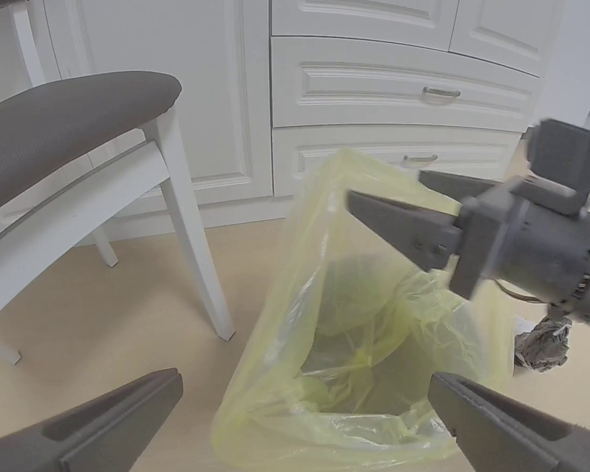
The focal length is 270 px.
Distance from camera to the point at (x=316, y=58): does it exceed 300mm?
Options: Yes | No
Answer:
Yes
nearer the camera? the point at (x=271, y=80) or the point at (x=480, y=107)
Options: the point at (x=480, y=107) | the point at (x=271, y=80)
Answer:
the point at (x=271, y=80)
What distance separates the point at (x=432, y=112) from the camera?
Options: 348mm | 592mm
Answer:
592mm
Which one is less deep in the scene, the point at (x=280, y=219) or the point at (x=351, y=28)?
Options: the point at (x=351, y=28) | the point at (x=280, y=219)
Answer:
the point at (x=351, y=28)
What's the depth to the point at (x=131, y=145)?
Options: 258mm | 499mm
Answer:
499mm
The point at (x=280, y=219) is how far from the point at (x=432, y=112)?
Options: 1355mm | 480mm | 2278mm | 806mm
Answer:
480mm
